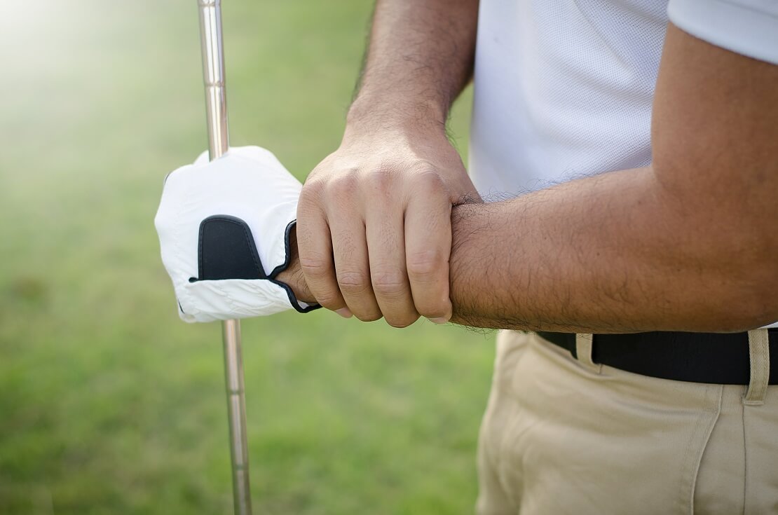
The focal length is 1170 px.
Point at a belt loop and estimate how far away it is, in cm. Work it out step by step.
Location: (758, 367)
Edge pixels: (755, 406), (760, 329)
Size in the image = √((760 - 755)² + (406 - 329)²) = 77 px
True size ≈ 4.6 cm
Depth = focal length · true size / size in the image = 1170 · 4.6 / 77 = 69.9 cm
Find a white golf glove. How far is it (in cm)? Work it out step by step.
Location: (228, 235)
Edge pixels: (226, 319), (232, 148)
Size in the image = √((232 - 226)² + (319 - 148)²) = 171 px
True size ≈ 10.5 cm
Depth = focal length · true size / size in the image = 1170 · 10.5 / 171 = 71.8 cm
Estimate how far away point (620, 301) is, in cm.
61.0
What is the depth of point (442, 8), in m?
0.84
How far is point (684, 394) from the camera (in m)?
0.72
